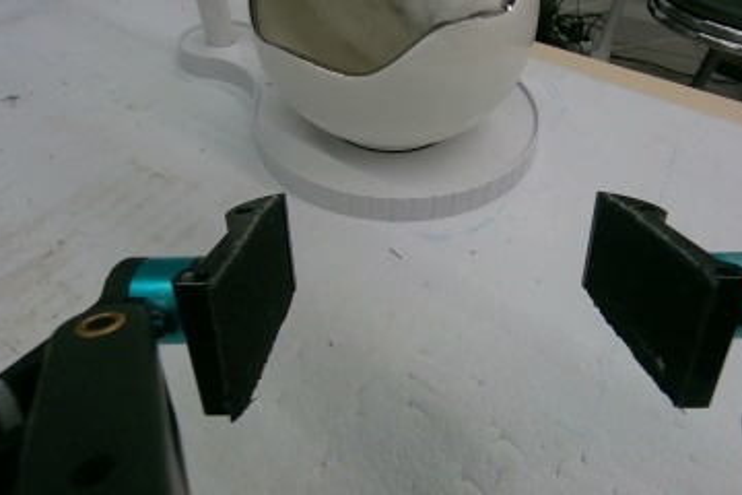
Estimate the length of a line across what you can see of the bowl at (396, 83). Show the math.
Physical span ≈ 11.2 cm
Opposite edges: (268, 75), (518, 75)
Apparent span = 518 − 268 = 250 px
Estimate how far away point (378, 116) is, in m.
0.191
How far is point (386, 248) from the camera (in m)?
0.207
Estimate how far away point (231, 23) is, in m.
0.305
